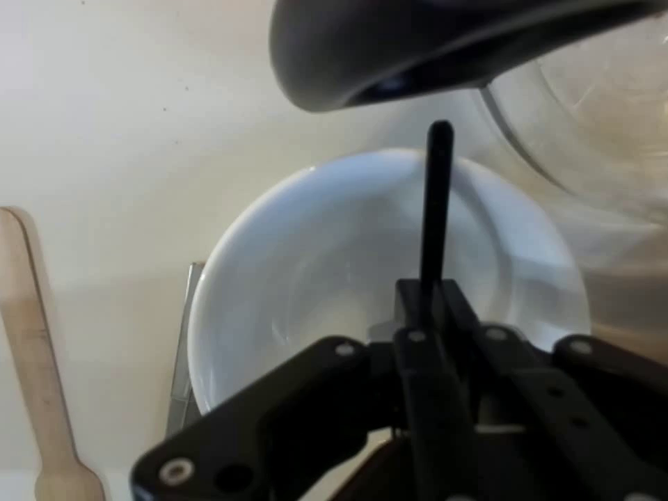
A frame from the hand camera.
> camera to the white bowl seen at column 333, row 257 distance pls
(in centimetres)
18.3 cm.
> Which object lies further away from the lens, the spot at pixel column 367, row 166 or the spot at pixel column 142, row 234?
The spot at pixel column 142, row 234.
> Can you tell if the spot at pixel column 317, row 49 is more than 5 cm away from the camera? Write 1 for yes and 0 for no.
1
> Along the viewing direction, how far away is the spot at pixel column 540, row 110 (centimetres)?
18.7 cm.
